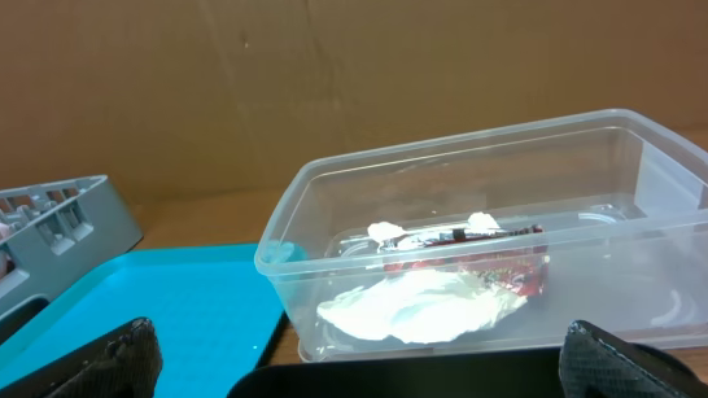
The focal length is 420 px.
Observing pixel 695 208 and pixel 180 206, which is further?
pixel 180 206

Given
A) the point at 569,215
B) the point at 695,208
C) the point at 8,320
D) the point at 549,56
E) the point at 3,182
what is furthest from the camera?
the point at 3,182

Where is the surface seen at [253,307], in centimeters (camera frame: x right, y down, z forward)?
(-9.9, 10.7, 41.8)

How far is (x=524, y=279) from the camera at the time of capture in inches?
10.63

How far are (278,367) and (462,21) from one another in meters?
0.45

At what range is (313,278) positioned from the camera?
28.2 centimetres

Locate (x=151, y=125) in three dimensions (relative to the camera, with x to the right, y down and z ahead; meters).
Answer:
(-0.327, -0.119, 0.676)

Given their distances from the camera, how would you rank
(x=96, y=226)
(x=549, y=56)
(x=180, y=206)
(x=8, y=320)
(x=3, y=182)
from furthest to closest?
(x=3, y=182)
(x=180, y=206)
(x=96, y=226)
(x=549, y=56)
(x=8, y=320)

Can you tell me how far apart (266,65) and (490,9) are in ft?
1.00

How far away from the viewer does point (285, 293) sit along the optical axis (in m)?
0.29

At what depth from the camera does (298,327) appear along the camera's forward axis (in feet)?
1.04

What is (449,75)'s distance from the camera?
55.3cm

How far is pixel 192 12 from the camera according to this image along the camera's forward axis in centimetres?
57.0

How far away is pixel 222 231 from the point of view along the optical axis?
1.939 ft

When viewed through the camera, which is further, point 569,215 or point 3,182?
point 3,182

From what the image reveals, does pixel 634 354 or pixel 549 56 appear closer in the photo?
pixel 634 354

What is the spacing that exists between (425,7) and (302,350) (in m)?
0.42

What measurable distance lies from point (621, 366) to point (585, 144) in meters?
0.37

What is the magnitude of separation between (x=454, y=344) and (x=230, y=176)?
49.8 centimetres

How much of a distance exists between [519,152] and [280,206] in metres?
0.23

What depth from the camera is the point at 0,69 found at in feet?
2.22

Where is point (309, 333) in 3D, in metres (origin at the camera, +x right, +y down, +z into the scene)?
(-0.034, 0.102, 0.322)

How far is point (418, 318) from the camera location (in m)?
0.33
